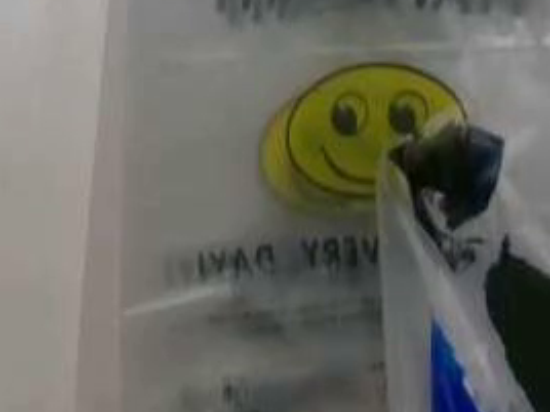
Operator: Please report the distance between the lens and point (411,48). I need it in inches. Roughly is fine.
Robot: 16
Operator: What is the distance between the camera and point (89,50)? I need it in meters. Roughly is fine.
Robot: 0.39
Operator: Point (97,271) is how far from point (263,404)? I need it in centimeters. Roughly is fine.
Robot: 13
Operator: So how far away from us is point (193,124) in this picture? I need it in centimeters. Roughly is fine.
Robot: 37
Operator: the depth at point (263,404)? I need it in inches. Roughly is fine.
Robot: 16
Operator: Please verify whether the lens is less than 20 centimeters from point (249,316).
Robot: nope
